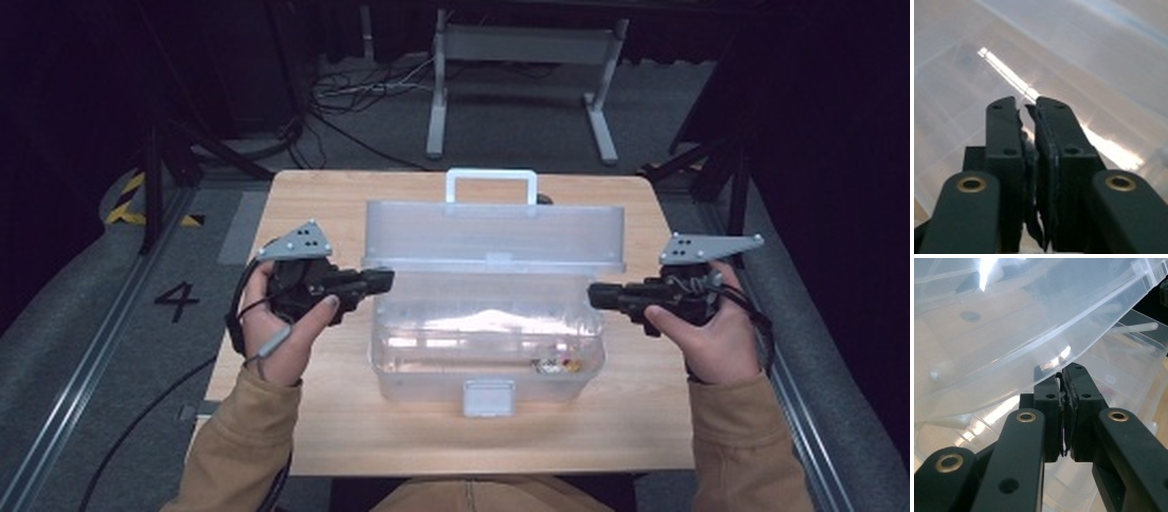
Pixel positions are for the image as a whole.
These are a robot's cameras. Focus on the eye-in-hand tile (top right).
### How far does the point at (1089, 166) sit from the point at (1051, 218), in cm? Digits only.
1.5

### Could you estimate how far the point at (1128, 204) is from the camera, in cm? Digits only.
6.7

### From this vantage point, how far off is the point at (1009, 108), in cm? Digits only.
10.9

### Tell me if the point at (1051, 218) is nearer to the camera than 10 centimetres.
yes

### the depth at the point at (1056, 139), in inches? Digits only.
3.4

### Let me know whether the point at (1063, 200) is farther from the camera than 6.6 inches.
no

